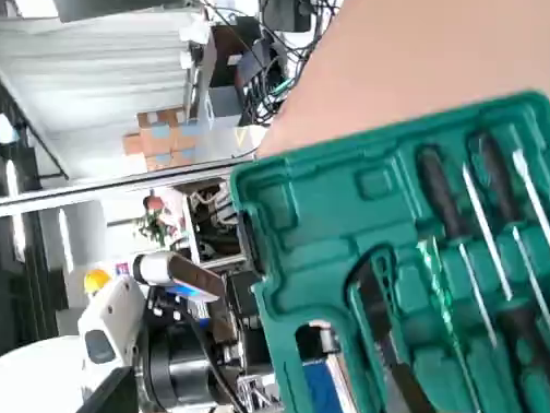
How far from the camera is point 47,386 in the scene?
0.36 m

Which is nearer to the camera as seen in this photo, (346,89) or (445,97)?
(445,97)

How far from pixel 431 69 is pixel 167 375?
435 millimetres

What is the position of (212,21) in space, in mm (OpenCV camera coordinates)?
(-157, -464, 1075)

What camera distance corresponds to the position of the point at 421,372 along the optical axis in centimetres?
24.5

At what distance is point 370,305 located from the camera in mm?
258

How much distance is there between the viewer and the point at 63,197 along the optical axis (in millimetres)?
1169

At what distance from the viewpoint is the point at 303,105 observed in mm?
887

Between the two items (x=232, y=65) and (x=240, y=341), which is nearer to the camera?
(x=240, y=341)

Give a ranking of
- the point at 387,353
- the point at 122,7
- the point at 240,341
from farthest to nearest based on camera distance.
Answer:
the point at 122,7 > the point at 240,341 > the point at 387,353

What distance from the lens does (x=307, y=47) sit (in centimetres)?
83.1

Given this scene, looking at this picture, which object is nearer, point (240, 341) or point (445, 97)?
point (240, 341)

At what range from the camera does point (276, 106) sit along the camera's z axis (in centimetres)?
103.5

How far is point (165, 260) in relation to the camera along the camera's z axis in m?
0.34

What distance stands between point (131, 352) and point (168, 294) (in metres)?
0.05

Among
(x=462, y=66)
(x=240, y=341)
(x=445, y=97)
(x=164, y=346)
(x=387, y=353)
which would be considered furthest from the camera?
(x=445, y=97)

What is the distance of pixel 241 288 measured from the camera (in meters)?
0.32

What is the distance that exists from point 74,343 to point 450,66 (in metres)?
0.47

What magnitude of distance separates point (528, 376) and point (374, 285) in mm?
105

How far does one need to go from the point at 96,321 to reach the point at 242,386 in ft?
0.40

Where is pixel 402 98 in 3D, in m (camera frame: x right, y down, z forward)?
(0.171, -0.144, 0.564)

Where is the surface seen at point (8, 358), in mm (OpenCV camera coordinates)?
(-246, 140, 390)

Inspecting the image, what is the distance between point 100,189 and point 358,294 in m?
1.11
